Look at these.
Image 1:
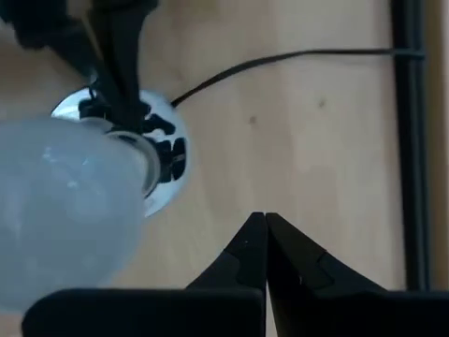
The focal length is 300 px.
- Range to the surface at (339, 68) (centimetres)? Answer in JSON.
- {"answer_cm": 28.1}
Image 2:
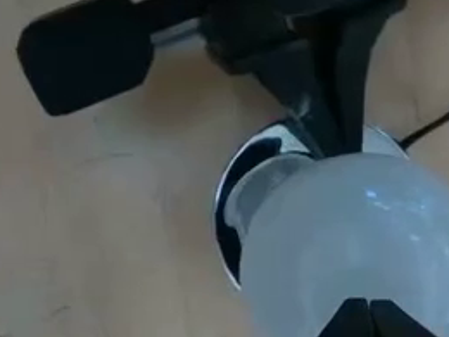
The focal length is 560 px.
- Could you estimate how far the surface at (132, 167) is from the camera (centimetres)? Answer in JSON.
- {"answer_cm": 26.9}
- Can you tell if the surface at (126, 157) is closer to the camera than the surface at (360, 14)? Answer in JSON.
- {"answer": false}
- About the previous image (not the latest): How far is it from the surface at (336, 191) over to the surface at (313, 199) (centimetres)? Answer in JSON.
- {"answer_cm": 2.7}
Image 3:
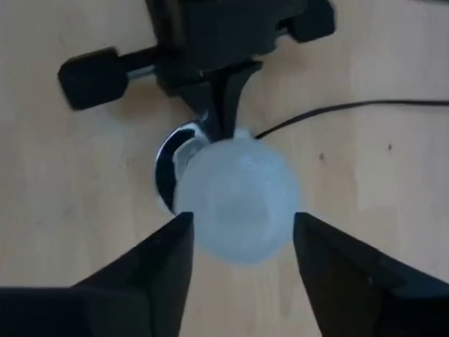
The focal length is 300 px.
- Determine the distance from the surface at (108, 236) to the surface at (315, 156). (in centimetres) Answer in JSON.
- {"answer_cm": 20.8}
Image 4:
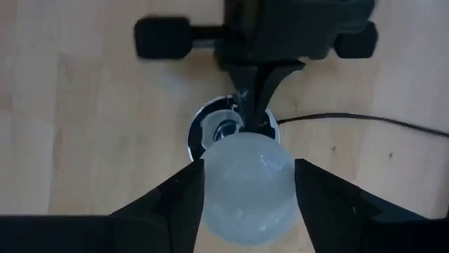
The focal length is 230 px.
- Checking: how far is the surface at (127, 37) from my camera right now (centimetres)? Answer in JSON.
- {"answer_cm": 23.4}
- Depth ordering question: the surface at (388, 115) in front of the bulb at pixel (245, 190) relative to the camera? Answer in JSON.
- {"answer": false}
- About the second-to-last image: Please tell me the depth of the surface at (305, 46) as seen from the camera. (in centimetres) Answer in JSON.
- {"answer_cm": 28.5}
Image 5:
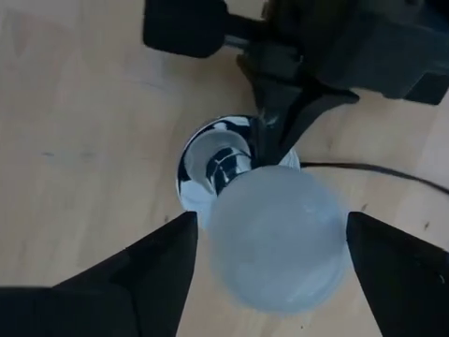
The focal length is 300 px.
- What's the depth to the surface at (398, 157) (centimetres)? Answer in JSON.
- {"answer_cm": 26.6}
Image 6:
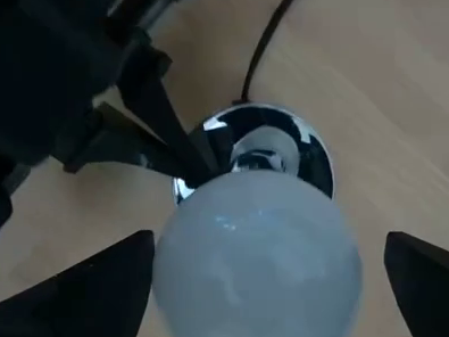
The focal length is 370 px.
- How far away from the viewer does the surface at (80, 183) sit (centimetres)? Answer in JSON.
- {"answer_cm": 25.4}
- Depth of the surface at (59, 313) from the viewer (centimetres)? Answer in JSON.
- {"answer_cm": 6.1}
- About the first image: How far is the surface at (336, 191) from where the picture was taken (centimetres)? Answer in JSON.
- {"answer_cm": 30.3}
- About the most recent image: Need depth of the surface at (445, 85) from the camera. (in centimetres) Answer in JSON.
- {"answer_cm": 22.2}
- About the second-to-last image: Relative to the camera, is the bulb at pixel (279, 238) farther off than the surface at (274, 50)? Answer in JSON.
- {"answer": false}
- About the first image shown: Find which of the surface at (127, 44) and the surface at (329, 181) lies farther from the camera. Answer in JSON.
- {"answer": "surface at (329, 181)"}
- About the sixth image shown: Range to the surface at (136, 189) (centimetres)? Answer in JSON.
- {"answer_cm": 24.9}
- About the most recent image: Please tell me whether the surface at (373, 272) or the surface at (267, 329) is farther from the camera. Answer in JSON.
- {"answer": "surface at (373, 272)"}
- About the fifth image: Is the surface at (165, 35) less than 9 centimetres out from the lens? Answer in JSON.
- {"answer": false}
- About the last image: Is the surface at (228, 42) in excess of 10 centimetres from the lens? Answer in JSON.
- {"answer": true}
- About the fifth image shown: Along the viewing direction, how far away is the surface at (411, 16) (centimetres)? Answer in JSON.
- {"answer_cm": 11.2}
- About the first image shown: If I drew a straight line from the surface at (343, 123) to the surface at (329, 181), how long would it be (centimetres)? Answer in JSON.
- {"answer_cm": 5.8}
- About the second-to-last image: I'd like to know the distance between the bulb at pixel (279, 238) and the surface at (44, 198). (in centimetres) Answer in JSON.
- {"answer_cm": 20.6}
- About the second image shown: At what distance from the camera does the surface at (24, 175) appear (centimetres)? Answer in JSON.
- {"answer_cm": 27.1}
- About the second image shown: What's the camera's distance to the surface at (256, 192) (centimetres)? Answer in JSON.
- {"answer_cm": 24.5}
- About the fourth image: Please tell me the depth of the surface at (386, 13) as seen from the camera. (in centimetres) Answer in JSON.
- {"answer_cm": 24.5}
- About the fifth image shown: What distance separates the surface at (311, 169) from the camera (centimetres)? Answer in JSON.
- {"answer_cm": 26.0}
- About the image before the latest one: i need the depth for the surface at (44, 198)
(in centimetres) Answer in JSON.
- {"answer_cm": 24.0}
